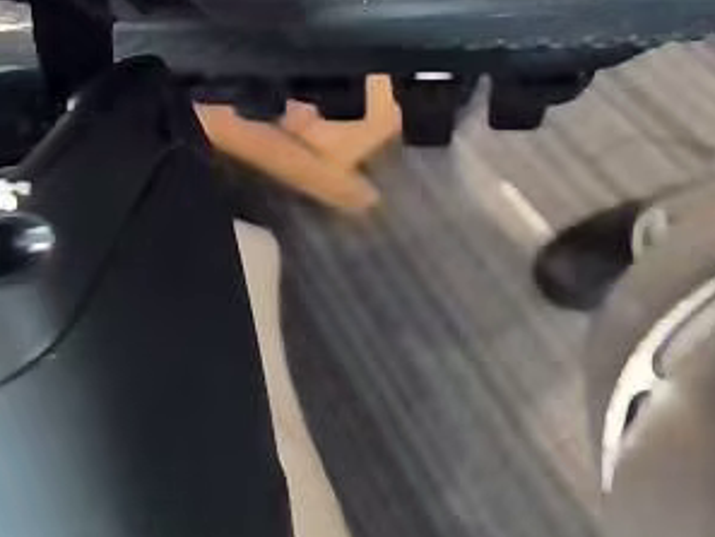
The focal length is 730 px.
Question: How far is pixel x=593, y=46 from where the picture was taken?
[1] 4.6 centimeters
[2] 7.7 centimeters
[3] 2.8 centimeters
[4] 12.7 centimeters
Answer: 2

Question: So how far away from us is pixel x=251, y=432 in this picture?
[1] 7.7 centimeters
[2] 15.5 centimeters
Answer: 1

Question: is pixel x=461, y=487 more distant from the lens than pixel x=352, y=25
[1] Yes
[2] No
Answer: 1

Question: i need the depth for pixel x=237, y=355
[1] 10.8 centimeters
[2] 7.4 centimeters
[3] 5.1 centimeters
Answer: 2

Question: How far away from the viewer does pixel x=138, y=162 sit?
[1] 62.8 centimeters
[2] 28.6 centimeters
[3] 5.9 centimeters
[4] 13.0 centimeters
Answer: 3

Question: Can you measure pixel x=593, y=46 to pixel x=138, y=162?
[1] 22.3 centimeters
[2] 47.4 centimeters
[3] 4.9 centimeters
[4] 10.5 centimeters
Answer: 3

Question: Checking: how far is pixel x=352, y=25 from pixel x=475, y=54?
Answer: 1.7 centimeters

